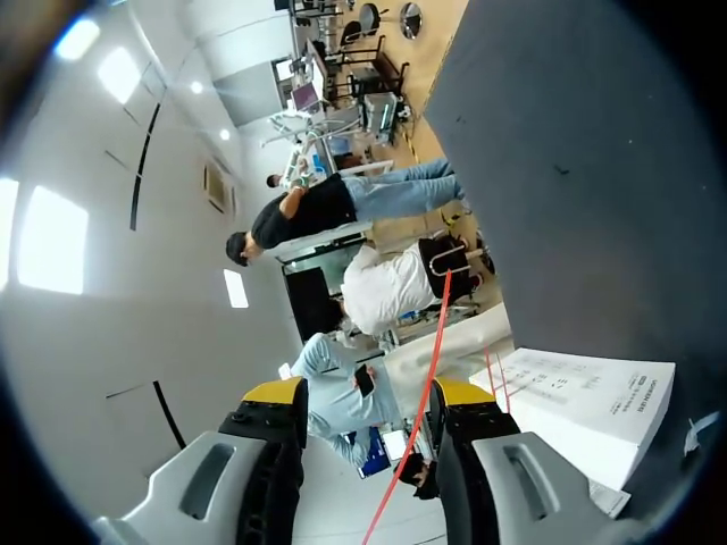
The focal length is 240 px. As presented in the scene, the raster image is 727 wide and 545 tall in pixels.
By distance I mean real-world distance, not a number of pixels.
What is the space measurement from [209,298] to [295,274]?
138.8 centimetres

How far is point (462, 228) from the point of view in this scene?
1.74m

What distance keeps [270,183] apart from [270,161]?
5.605 feet

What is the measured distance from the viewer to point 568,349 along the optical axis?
0.723ft

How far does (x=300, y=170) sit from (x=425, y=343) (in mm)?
2248

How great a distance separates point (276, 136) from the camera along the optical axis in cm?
221.2

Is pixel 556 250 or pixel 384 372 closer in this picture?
pixel 556 250

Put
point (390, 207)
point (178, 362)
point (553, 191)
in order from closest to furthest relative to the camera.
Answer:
point (553, 191), point (390, 207), point (178, 362)

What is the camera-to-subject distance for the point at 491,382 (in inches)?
10.48

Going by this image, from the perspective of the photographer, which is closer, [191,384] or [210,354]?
[191,384]

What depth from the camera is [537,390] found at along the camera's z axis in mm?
193

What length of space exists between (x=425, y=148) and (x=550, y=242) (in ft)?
6.34

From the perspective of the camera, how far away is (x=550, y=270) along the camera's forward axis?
238 mm

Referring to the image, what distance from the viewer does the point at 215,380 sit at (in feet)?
6.60

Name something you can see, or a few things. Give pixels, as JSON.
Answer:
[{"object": "red tape", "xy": [431, 375]}, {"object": "white block", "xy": [579, 409]}]

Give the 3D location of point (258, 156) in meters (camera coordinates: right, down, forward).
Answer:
(-2.387, -2.611, 4.271)

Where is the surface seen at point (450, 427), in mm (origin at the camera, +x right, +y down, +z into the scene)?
(26, 48, 63)

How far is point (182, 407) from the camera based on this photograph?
1333mm
